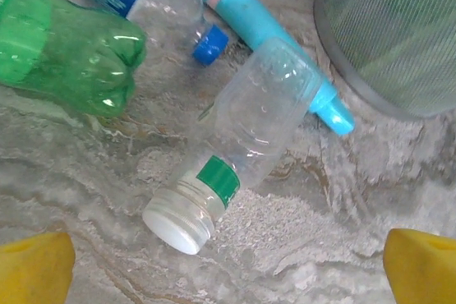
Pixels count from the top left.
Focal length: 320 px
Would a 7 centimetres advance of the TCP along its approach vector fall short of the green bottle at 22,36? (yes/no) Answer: yes
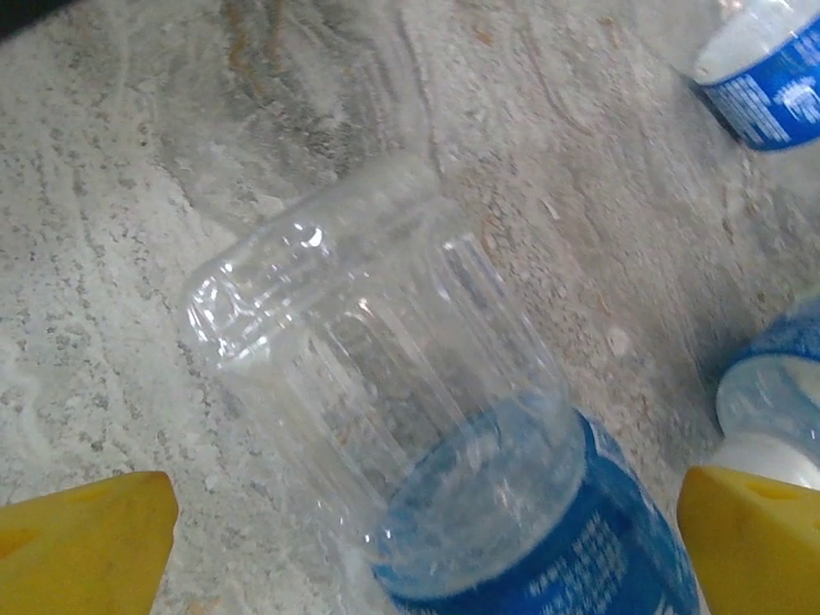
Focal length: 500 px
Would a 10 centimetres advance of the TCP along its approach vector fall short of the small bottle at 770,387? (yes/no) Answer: no
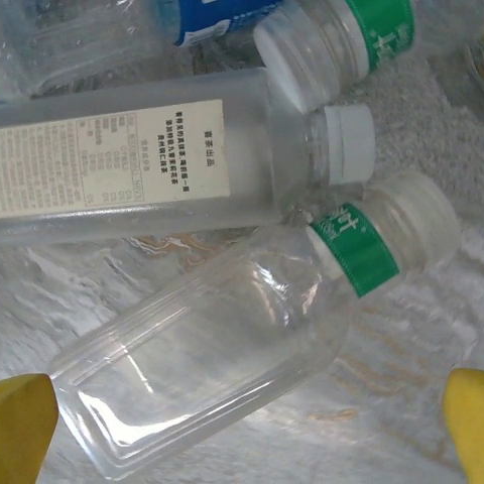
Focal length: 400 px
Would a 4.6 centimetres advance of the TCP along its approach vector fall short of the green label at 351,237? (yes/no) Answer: yes
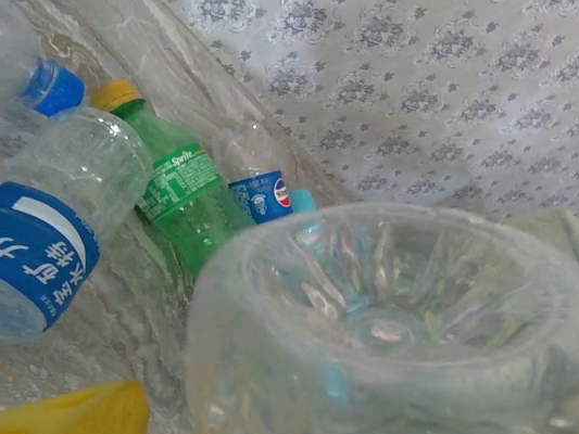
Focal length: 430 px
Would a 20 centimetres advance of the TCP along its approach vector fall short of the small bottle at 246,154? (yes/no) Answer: yes
